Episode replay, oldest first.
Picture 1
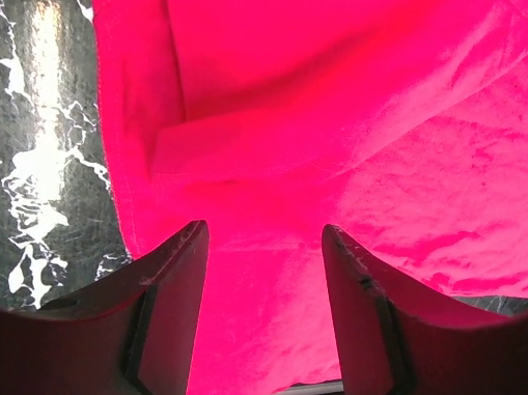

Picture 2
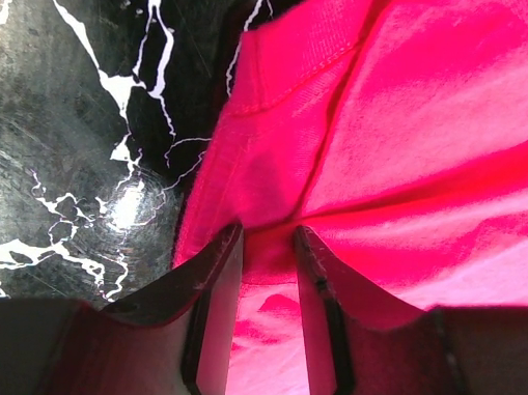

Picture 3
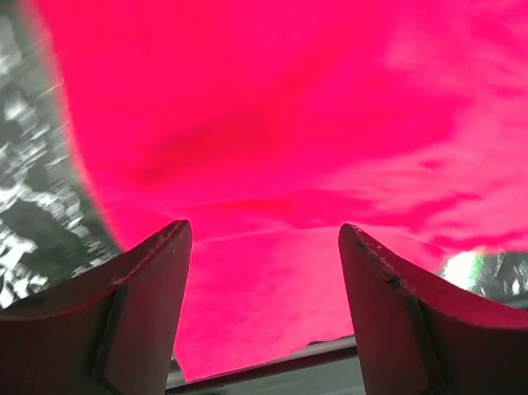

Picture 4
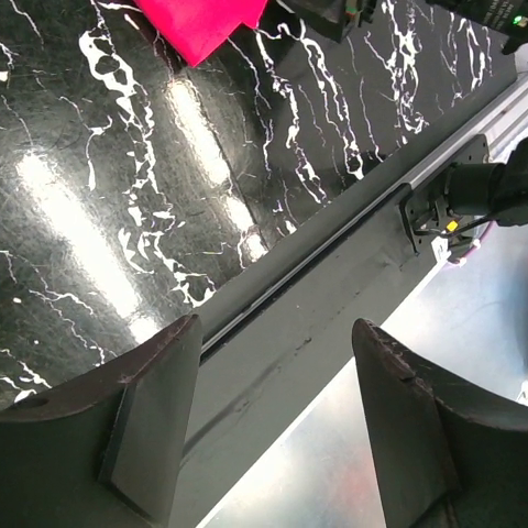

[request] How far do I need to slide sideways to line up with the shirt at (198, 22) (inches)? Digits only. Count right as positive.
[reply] -2.3
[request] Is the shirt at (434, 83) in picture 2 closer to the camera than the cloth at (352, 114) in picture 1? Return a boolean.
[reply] True
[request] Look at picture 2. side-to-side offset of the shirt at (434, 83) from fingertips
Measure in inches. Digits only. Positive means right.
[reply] 2.0
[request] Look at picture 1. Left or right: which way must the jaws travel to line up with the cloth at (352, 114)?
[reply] right
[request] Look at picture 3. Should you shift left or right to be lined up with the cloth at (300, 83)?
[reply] right
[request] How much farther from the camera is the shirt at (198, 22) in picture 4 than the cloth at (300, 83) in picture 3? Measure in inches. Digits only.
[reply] 3.4
